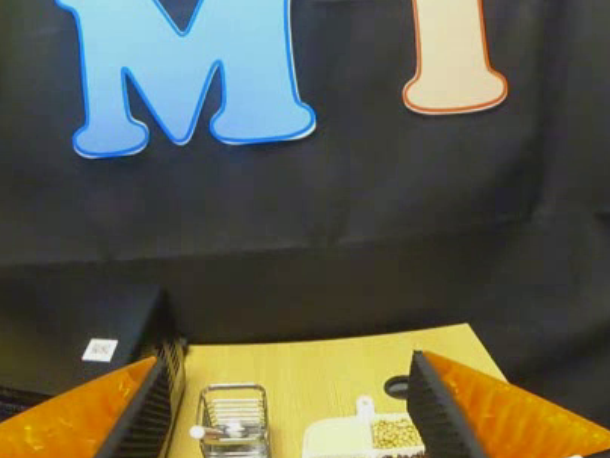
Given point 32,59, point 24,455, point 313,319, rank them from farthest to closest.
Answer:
point 313,319
point 32,59
point 24,455

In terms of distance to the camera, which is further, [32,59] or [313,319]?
[313,319]

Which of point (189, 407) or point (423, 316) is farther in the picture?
point (423, 316)

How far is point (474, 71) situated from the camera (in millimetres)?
636

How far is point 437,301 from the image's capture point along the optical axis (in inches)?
29.86

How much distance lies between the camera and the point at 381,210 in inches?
27.49

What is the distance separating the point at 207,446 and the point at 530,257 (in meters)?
0.573

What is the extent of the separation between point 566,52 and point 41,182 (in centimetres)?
82.9

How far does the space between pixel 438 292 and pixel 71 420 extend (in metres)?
0.703

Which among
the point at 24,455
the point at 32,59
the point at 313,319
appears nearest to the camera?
the point at 24,455

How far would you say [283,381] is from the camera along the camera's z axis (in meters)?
0.662

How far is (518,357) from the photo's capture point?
0.759 m

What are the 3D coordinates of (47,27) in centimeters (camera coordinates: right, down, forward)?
(-37.1, -31.6, 56.6)

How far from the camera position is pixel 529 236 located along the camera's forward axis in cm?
72.6

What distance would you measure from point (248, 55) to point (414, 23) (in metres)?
0.240

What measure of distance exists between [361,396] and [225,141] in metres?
0.436

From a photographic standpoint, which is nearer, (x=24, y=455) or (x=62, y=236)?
(x=24, y=455)

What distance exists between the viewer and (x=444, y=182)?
68.9 cm

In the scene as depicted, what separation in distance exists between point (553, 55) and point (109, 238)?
29.27 inches

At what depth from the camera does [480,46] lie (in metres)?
0.622

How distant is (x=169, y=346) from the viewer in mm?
605

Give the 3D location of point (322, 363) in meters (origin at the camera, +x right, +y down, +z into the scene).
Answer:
(0.027, 0.228, 0.698)

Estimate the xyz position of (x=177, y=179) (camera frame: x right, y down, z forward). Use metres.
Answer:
(-0.180, -0.077, 0.664)
